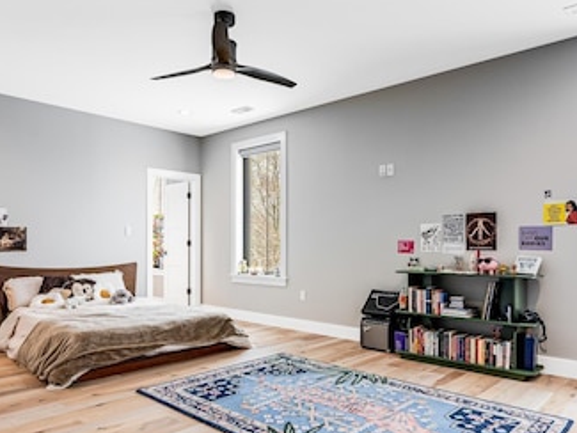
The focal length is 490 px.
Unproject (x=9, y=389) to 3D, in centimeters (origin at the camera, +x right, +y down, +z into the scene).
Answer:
(-203, 127, 350)

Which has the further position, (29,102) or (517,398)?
(29,102)

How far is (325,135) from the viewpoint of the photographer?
18.9 ft

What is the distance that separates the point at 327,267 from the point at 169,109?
2.64 metres

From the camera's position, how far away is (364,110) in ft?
17.7

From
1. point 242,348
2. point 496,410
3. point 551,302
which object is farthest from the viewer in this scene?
point 242,348

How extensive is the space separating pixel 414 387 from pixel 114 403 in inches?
83.9

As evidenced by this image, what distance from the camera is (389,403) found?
3.19m

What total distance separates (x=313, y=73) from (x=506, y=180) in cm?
204

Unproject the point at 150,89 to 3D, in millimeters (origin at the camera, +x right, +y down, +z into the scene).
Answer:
(-1439, -1309, 5158)

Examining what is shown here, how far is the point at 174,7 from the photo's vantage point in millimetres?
3474

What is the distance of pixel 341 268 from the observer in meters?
5.50

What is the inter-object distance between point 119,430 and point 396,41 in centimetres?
348

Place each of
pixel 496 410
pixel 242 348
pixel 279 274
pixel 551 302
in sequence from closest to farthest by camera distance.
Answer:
pixel 496 410, pixel 551 302, pixel 242 348, pixel 279 274

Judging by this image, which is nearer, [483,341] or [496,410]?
[496,410]

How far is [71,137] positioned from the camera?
5.89 metres

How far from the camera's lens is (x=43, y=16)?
11.9 ft

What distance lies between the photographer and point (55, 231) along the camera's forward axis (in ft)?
18.7

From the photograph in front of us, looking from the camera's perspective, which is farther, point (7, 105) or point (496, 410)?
point (7, 105)

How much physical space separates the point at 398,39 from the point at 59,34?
8.81 ft

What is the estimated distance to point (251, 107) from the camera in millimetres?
5804

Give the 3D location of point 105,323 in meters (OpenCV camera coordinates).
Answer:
(-1.56, 0.93, 4.13)

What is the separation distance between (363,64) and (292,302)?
2941 mm
